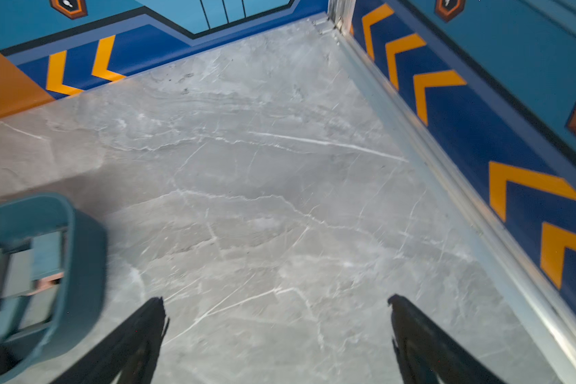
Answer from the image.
Straight-line distance, gripper fingertips to the blue-grey eraser at (45,244)?
1: 0.102 m
2: 0.179 m
3: 0.312 m
-> 3
